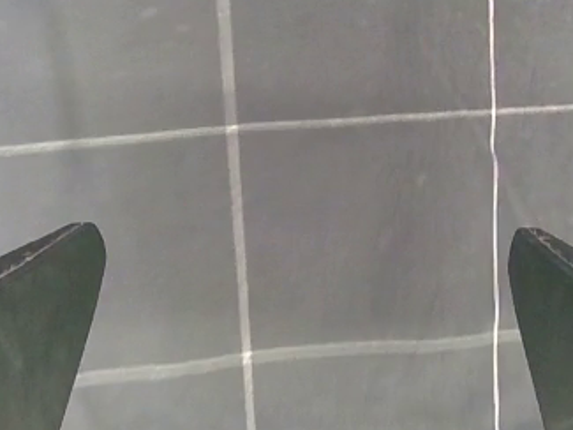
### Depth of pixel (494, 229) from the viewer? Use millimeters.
roughly 263mm

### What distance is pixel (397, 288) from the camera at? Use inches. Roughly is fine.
roughly 11in

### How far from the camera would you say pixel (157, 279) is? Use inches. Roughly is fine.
roughly 11in

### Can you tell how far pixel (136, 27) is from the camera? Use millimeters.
roughly 241mm

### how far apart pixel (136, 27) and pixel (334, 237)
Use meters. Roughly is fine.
roughly 0.11m

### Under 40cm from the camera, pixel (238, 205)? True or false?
true

